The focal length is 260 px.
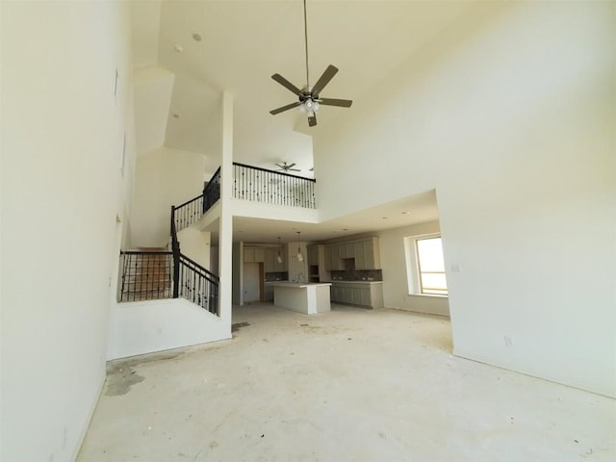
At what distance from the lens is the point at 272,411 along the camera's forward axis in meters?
2.48

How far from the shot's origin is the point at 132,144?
19.6 feet

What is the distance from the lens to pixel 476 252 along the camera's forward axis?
12.0 feet

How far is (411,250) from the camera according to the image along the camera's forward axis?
782 centimetres

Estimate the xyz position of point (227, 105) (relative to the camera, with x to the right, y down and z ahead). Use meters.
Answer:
(-1.81, -2.82, 5.83)

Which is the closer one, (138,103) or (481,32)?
(481,32)

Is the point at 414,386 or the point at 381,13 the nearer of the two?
the point at 414,386

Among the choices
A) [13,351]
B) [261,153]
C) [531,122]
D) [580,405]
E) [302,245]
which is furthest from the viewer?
[302,245]

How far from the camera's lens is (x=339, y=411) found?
8.04 feet

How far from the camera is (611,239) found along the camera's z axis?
103 inches

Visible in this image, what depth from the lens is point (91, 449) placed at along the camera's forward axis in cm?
201

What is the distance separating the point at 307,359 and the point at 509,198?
3529 millimetres

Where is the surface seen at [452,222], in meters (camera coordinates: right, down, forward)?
(2.22, -0.13, 3.96)

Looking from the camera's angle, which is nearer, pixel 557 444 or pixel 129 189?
pixel 557 444

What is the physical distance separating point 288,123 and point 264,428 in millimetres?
7015

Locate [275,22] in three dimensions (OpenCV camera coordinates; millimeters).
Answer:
(-551, -3561, 4430)

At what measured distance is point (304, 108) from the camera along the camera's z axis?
3828mm

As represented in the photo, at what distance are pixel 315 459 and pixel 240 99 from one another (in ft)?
21.8

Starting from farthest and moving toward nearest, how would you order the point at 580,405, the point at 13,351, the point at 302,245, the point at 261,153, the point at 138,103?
the point at 302,245 > the point at 261,153 > the point at 138,103 > the point at 580,405 > the point at 13,351

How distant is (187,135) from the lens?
25.1ft

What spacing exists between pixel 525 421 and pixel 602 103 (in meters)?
3.26

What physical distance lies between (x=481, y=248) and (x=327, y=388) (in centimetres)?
277

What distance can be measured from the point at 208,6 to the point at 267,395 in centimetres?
554
